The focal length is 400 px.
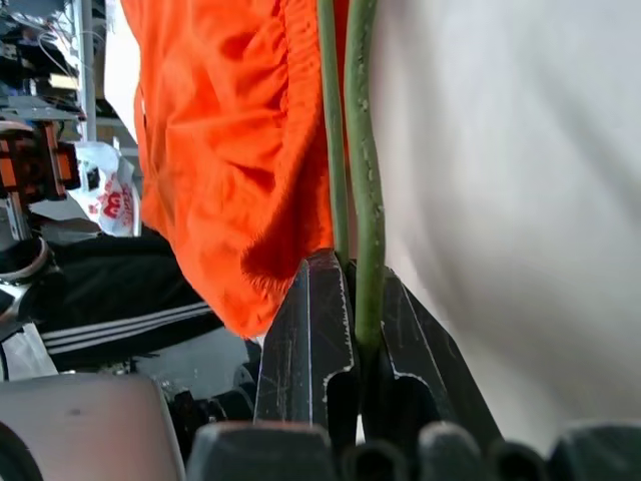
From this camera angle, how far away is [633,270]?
76 millimetres

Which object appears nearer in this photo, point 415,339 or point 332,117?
point 415,339

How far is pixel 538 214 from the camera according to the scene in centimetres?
8.9

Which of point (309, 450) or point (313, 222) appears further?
point (313, 222)

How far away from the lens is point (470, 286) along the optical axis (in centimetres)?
10.6

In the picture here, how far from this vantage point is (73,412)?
0.269 metres

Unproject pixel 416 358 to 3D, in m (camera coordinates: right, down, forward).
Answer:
(0.015, 0.018, 0.061)

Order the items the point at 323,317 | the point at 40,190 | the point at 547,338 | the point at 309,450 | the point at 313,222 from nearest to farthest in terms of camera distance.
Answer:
1. the point at 309,450
2. the point at 323,317
3. the point at 547,338
4. the point at 313,222
5. the point at 40,190

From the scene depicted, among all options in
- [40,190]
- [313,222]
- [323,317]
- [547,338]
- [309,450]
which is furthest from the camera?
[40,190]

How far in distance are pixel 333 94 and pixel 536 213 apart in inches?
2.12

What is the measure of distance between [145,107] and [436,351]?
12.83 inches

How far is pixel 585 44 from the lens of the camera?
0.079 metres

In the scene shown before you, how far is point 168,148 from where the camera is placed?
239 millimetres

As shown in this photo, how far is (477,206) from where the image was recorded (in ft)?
0.337

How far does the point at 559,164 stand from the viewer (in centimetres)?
8.4

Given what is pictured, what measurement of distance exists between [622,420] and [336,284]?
0.218 ft

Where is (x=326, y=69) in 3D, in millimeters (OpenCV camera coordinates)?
(2, -40, 93)

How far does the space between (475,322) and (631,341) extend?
0.114 feet

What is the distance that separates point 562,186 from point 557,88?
21 millimetres

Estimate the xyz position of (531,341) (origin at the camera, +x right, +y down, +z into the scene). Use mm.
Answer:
(51, 24, 93)

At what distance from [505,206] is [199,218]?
5.75 inches

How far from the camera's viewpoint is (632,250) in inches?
2.97

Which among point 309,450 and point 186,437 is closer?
point 309,450
